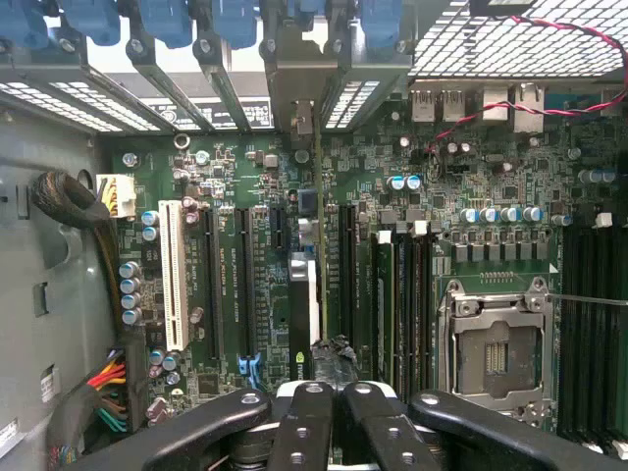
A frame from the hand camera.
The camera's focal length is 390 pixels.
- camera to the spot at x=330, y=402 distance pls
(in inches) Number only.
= 4.1
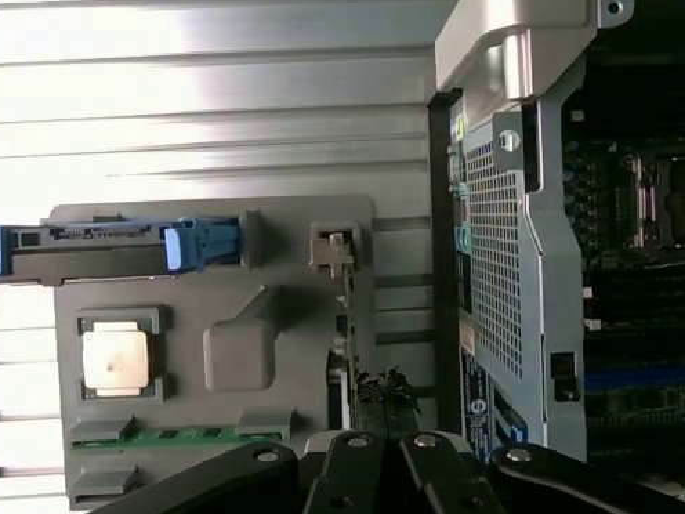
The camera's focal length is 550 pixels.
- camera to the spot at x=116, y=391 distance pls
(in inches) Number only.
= 14.4
